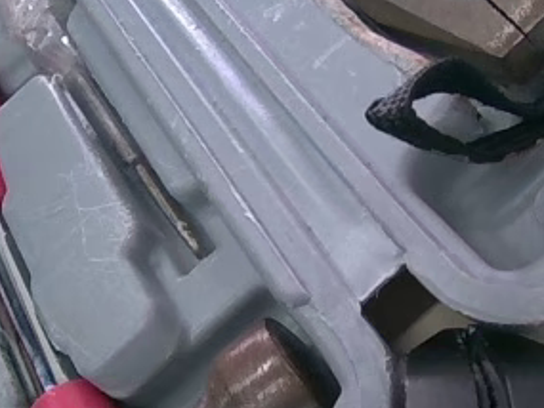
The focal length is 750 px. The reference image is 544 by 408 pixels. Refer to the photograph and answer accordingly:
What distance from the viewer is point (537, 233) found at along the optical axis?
0.10m

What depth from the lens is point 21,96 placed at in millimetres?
148

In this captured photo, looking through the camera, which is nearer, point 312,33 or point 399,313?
point 399,313

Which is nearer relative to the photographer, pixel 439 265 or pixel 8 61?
pixel 439 265

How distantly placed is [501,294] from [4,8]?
12.5cm

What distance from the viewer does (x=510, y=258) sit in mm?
99

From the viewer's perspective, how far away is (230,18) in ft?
0.41

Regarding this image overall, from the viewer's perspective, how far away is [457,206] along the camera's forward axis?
101 mm

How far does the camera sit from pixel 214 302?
11.1cm

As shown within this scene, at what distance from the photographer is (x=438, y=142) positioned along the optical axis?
3.50 inches

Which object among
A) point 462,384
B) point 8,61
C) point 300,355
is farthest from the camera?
point 8,61

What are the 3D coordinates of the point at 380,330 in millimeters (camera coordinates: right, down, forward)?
(14, 16, 94)

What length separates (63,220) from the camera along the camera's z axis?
0.420 feet

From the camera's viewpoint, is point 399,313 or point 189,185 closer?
point 399,313

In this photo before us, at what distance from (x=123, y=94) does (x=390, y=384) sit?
7.6 cm

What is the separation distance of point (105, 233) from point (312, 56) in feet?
0.14

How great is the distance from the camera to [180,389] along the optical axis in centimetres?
11.2

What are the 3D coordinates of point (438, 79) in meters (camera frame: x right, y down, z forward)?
(0.020, -0.015, 0.090)

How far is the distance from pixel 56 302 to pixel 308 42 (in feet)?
0.18

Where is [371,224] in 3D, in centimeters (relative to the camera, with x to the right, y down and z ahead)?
(1.3, 0.3, 9.6)

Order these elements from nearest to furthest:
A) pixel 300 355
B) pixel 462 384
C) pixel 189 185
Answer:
pixel 462 384 < pixel 300 355 < pixel 189 185

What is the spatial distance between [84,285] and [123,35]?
0.04 m

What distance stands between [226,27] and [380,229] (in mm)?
47
